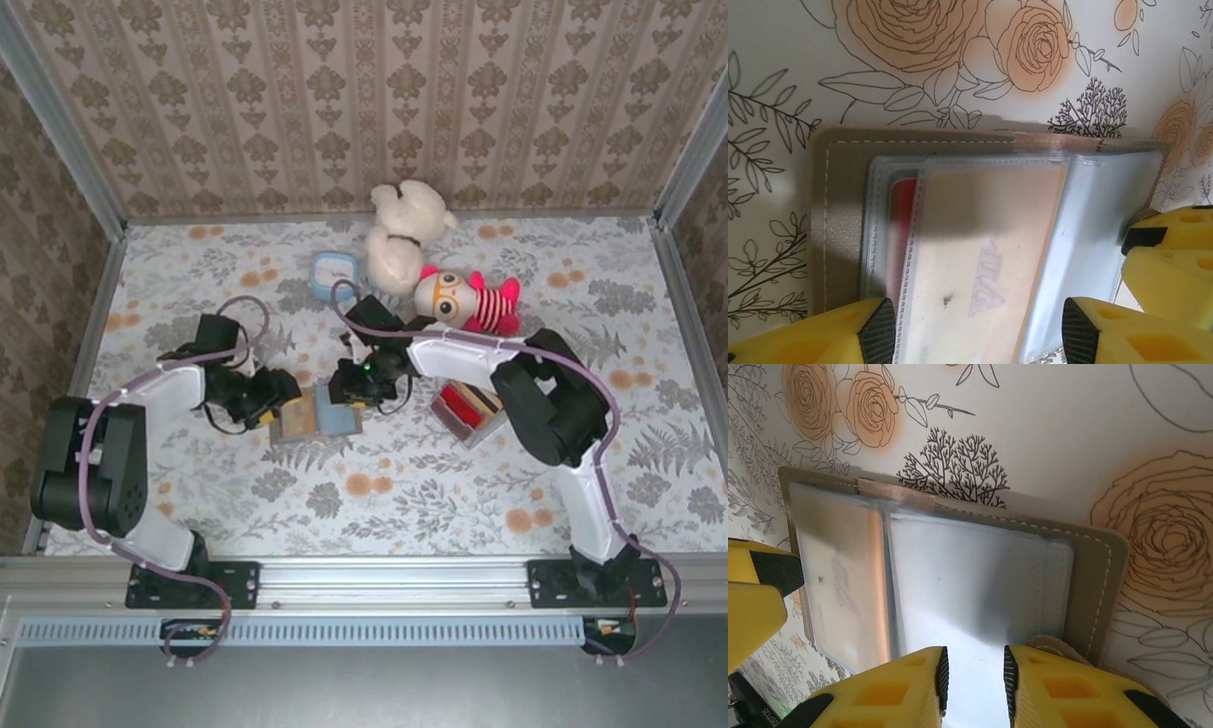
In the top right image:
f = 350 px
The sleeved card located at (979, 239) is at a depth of 10.6 cm.
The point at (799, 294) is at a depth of 9.1 cm.
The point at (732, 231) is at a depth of 7.7 cm.
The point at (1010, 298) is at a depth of 12.6 cm.
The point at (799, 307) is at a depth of 9.2 cm.
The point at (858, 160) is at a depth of 8.3 cm.
